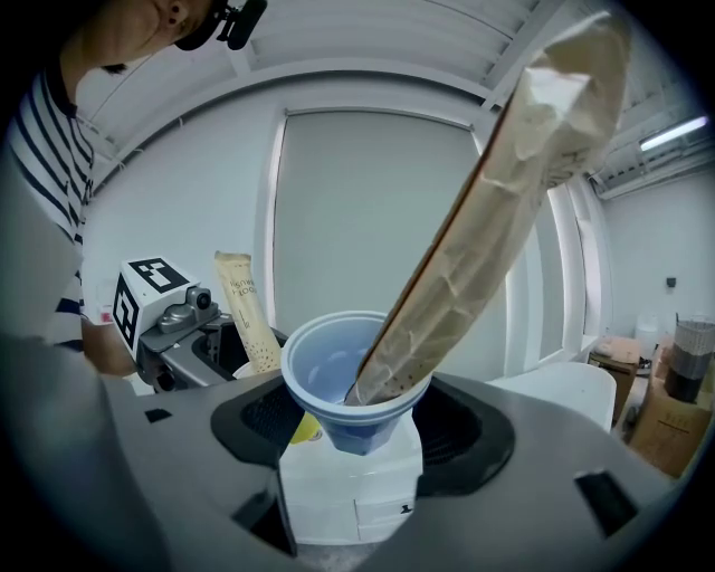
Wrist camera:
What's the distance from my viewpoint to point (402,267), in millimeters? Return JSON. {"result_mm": 925}
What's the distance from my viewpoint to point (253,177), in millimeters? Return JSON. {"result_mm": 709}
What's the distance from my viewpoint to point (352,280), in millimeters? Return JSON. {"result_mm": 897}
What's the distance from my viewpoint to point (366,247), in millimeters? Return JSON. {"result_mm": 913}
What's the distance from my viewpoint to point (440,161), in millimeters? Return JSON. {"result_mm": 983}
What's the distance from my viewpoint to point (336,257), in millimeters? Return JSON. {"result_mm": 897}
